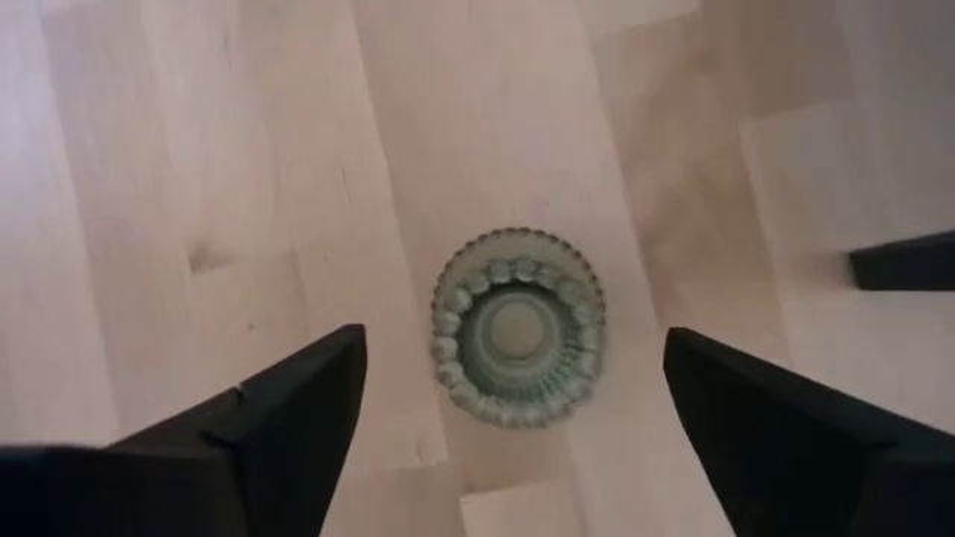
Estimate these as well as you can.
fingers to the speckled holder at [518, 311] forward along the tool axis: 8 cm
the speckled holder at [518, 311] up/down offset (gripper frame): down: 3 cm
